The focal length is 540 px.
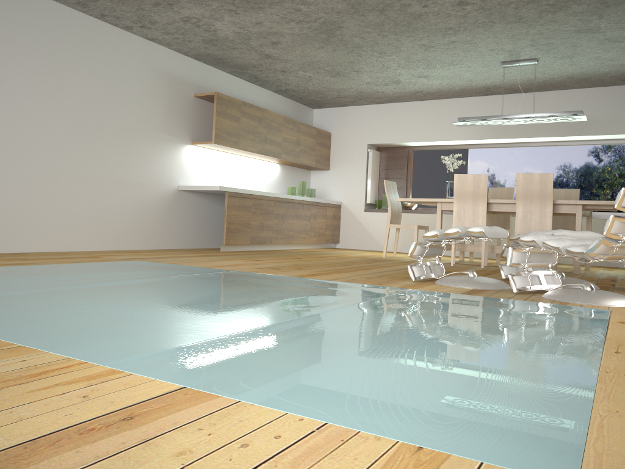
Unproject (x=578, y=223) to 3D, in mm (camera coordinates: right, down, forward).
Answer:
(2751, 57, 5586)

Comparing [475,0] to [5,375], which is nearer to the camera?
[5,375]

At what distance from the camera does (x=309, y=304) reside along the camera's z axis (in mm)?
2631

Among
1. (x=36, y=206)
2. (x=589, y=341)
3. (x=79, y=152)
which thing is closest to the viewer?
(x=589, y=341)

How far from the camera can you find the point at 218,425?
1.03 metres

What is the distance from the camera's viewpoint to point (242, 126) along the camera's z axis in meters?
7.29

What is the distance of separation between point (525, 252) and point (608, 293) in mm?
537

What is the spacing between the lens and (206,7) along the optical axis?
527 centimetres

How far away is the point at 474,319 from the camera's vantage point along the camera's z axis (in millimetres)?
2418

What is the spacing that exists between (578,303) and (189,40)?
501 cm

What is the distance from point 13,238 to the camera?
500 cm

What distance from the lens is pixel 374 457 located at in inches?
36.2

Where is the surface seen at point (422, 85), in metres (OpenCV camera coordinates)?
(1.58, -1.90, 7.77)

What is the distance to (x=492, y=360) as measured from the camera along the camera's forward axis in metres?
1.65

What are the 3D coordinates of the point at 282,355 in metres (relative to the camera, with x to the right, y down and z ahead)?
(-0.09, 0.40, 1.60)

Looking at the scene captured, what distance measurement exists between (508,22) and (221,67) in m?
3.74

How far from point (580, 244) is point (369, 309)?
1.64 metres

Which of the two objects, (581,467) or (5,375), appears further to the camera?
(5,375)

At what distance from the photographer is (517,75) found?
705 cm

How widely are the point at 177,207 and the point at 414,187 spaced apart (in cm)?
415

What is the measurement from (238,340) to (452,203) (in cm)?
496

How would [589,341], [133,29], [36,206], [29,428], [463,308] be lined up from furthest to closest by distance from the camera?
1. [133,29]
2. [36,206]
3. [463,308]
4. [589,341]
5. [29,428]

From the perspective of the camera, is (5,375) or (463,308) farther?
(463,308)
